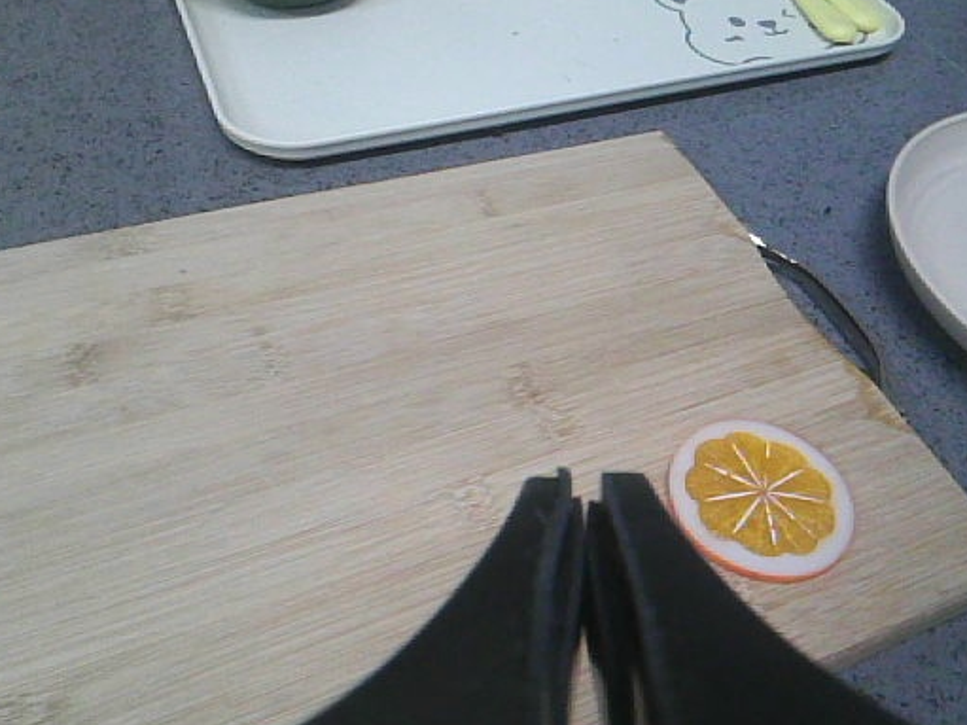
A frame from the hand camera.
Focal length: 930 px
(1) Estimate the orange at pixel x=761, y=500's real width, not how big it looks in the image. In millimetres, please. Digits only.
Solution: 58
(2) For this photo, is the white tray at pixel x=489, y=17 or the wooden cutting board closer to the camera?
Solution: wooden cutting board
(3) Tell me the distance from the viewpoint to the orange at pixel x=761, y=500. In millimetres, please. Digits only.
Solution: 290
